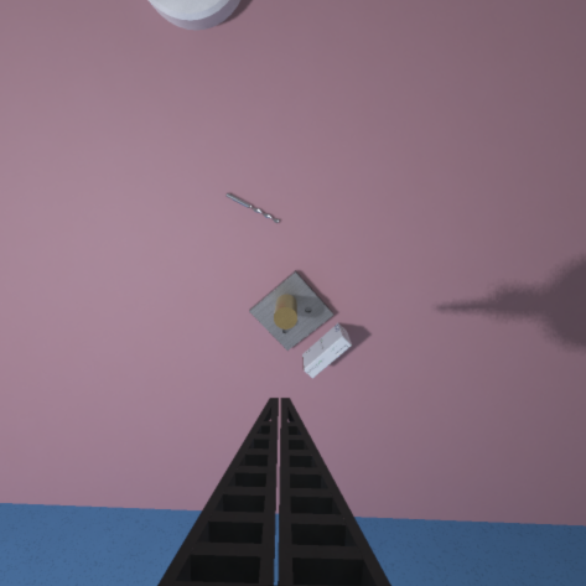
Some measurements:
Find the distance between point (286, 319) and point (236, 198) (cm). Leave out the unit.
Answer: 12.2
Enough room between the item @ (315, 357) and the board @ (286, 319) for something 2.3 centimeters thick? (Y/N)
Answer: N.
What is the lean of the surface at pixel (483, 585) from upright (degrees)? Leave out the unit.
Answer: 0
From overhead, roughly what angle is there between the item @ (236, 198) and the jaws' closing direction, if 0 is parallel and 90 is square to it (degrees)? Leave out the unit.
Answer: 26
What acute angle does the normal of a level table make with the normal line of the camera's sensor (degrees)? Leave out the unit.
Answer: 18
